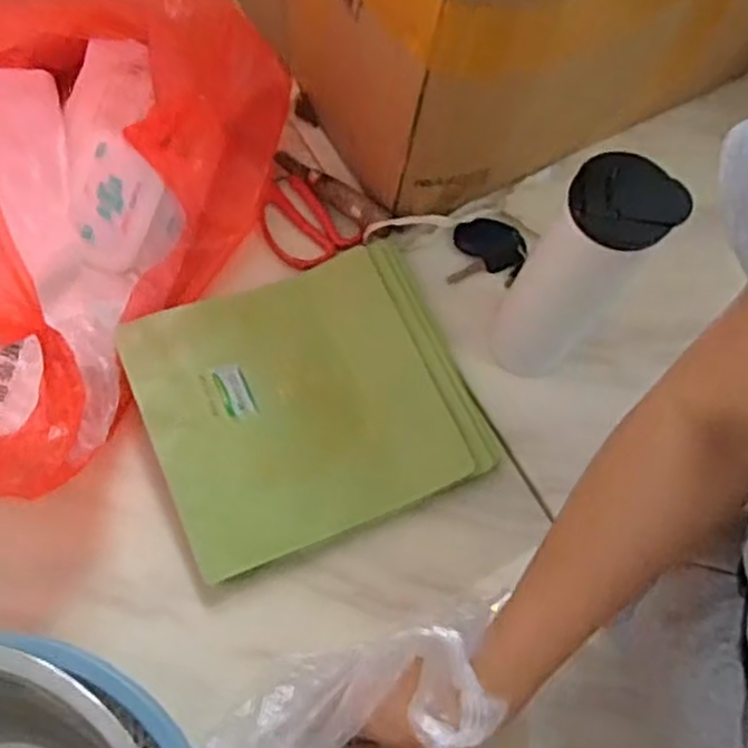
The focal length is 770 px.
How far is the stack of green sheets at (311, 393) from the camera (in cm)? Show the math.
Endpoints: (157, 469), (452, 354)
True size ≈ 26.4 cm
Apparent size = √((452 − 157)² + (469 − 354)²) = 317 px
Depth = focal length × true size / apparent size = 770 × 26.4 / 317 = 64.1 cm
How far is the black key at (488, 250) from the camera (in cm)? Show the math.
Endpoints: (452, 248), (528, 248)
True size ≈ 7.0 cm
Apparent size = 528 − 452 = 76 px
Depth = focal length × true size / apparent size = 770 × 7.0 / 76 = 70.9 cm
